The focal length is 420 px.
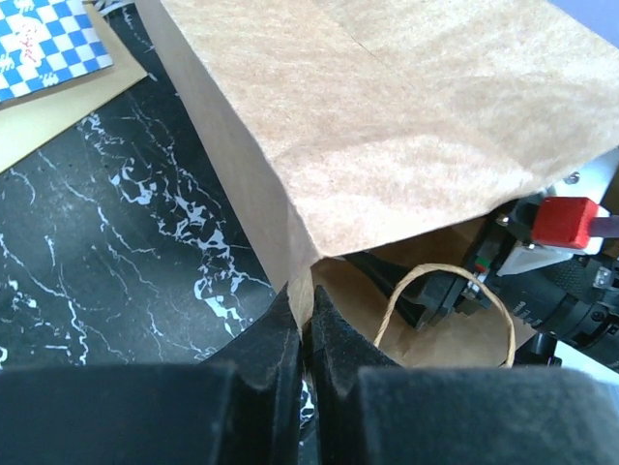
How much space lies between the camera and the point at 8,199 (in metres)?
0.36

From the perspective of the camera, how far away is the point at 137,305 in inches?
16.10

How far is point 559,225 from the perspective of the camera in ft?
0.50

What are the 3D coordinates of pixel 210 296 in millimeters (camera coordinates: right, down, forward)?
(-105, 68, 443)

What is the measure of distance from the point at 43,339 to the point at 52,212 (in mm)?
114

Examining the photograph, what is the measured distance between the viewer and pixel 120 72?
39.5 centimetres

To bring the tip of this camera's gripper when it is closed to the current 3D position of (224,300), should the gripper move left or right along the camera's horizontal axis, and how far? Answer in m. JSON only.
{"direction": "left", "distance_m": 0.090}

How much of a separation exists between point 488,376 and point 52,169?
0.42 metres

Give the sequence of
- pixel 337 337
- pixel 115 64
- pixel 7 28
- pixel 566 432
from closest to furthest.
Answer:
pixel 566 432 < pixel 337 337 < pixel 7 28 < pixel 115 64

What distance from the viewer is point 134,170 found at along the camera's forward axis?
1.332 ft

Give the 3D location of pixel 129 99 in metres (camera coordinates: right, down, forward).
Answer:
(-0.173, -0.128, 0.402)

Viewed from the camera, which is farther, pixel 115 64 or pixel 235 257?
pixel 235 257

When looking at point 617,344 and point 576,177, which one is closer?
point 576,177

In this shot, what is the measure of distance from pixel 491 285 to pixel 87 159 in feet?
1.17

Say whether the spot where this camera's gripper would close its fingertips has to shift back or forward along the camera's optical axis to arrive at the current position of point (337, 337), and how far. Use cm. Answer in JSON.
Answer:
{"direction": "back", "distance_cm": 6.0}

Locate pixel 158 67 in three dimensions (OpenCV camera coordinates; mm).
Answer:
(-149, -163, 413)

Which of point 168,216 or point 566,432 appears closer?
point 566,432

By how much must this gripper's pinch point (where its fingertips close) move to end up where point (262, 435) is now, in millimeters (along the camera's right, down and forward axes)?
(-5, 7, -96)

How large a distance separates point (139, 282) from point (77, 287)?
54 millimetres

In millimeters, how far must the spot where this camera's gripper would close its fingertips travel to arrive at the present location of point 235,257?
316

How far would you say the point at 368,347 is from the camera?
3.37 inches

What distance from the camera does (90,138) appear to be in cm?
38.7

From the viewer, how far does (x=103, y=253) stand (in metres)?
0.39

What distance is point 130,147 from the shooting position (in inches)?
15.89

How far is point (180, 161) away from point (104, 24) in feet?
0.46

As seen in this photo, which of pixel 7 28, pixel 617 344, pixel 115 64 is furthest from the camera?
pixel 115 64
